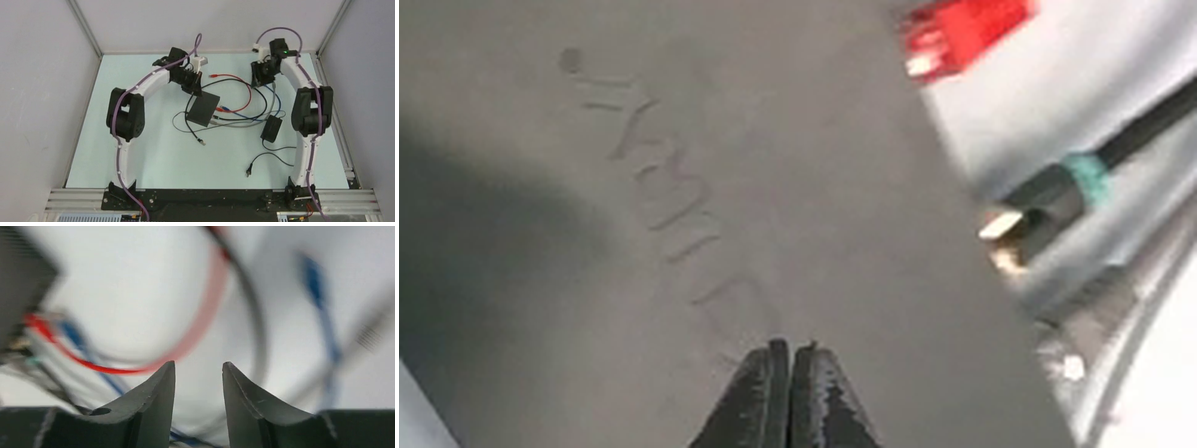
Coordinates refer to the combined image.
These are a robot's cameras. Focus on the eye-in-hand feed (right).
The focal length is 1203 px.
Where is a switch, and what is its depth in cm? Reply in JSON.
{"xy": [627, 170], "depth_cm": 19.2}
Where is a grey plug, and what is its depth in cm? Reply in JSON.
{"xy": [1078, 310], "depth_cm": 24.6}
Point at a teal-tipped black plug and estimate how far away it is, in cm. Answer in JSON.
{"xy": [1045, 206], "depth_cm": 23.4}
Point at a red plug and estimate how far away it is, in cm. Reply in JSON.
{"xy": [962, 35], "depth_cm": 22.0}
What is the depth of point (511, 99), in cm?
18.2
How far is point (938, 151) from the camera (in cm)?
21.4
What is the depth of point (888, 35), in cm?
20.6
